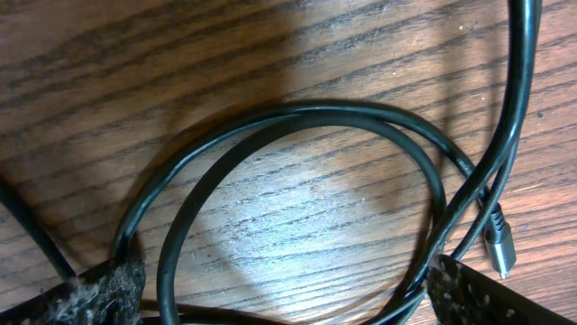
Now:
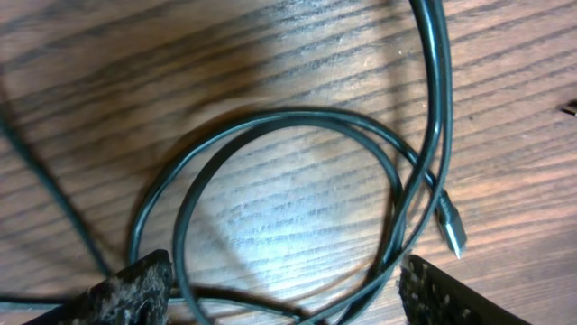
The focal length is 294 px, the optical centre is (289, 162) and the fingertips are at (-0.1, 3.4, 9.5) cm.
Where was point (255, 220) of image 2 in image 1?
[266, 236]
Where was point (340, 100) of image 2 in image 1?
[377, 91]
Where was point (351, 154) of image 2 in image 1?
[386, 159]
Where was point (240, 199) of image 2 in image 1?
[247, 213]
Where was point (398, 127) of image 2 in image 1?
[448, 126]
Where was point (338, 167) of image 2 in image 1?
[369, 175]
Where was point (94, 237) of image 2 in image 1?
[67, 256]
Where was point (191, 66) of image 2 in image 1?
[182, 42]
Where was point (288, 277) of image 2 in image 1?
[301, 299]
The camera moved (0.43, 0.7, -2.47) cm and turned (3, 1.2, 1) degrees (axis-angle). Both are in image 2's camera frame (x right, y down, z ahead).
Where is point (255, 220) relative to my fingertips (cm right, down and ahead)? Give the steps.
In image 1: (266, 236)
Lens distortion: small
Without the rotation = (266, 236) rotated by (-3, -1.2, -1) degrees = (261, 253)
Disparity in y = 253 - 220 = 33 px
Pixels from centre = 253 - 162 = 91 px
Depth = (focal length · move down - pixels from centre · move ahead) / disparity = (294 · 0.7 - 91 · (-2.47)) / 33 = (205.8 - (-224.77)) / 33 = 430.57 / 33 = 13.0 cm
Right of the camera = (x - centre x) · depth / focal length = (255 - 289) · 13.0 / 294 = -1.5 cm
Down from the camera = (y - centre y) · depth / focal length = (220 - 162) · 13.0 / 294 = 2.6 cm
From the fingertips = (right, down, depth) - fingertips = (-1.5, 2.6, 13.0) - (-0.1, 3.4, 9.5) = (-1.4, -0.8, 3.5) cm
Would closing now pinch that exact spot? no
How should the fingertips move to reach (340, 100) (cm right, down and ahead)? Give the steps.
In image 1: (377, 91)
Lens distortion: small
Without the rotation = (377, 91) rotated by (-3, -1.2, -1) degrees = (368, 106)
Disparity in x = 368 - 340 = 28 px
Pixels from centre = 368 - 289 = 79 px
Depth = (focal length · move right - pixels from centre · move ahead) / disparity = (294 · 0.43 - 79 · (-2.47)) / 28 = (126.42 - (-195.13)) / 28 = 321.55 / 28 = 11.5 cm
Right of the camera = (x - centre x) · depth / focal length = (340 - 289) · 11.5 / 294 = 2.0 cm
Down from the camera = (y - centre y) · depth / focal length = (100 - 162) · 11.5 / 294 = -2.4 cm
From the fingertips = (right, down, depth) - fingertips = (2.0, -2.4, 11.5) - (-0.1, 3.4, 9.5) = (2.1, -5.8, 2.0) cm
Would closing now pinch that exact spot? no
